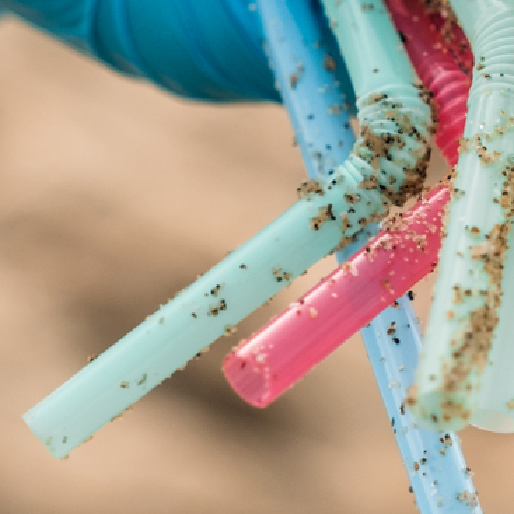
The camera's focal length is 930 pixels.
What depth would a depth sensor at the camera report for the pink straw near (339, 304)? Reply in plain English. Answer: The distance from the camera to the pink straw near (339, 304) is 9.9 cm.
